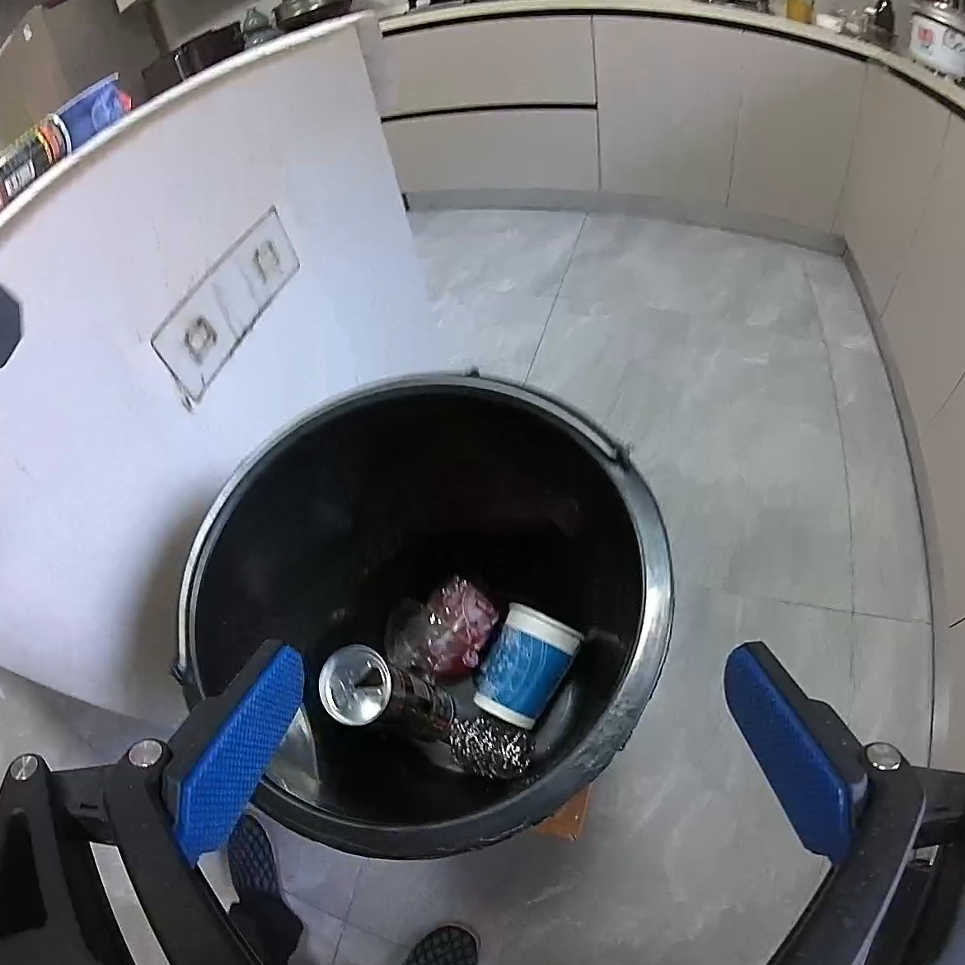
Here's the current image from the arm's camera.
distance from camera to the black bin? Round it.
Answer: Roughly 13 inches
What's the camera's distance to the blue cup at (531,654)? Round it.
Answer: Roughly 15 inches
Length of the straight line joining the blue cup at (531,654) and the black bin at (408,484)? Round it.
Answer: Roughly 6 inches
